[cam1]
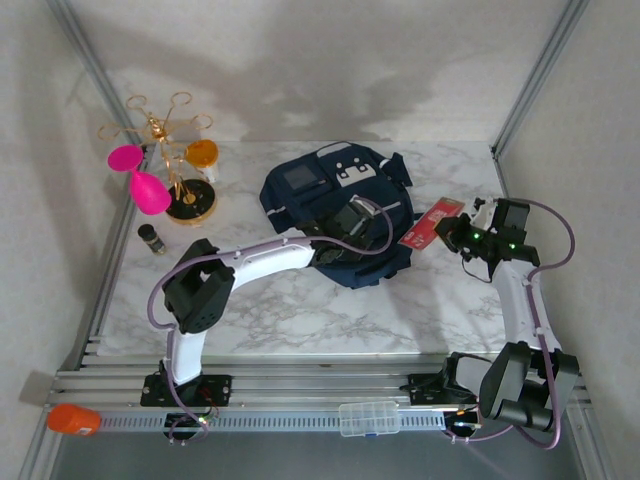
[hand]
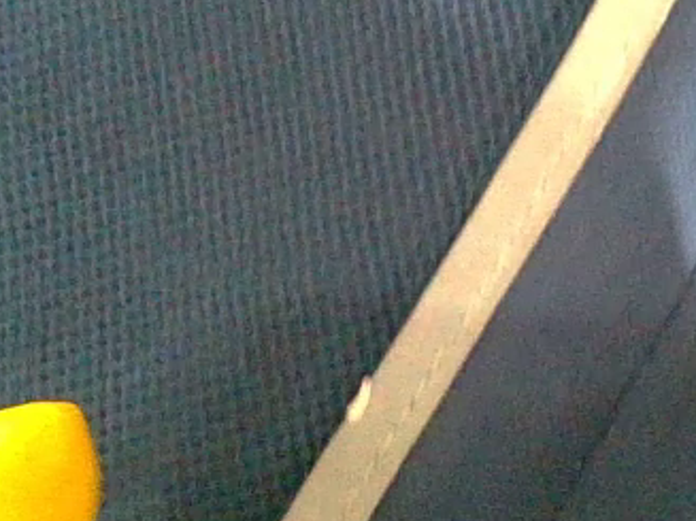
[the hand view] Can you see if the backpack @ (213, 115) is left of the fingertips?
Yes.

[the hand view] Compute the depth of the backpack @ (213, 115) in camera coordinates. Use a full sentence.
The range from the camera to the backpack @ (213, 115) is 12.8 cm.

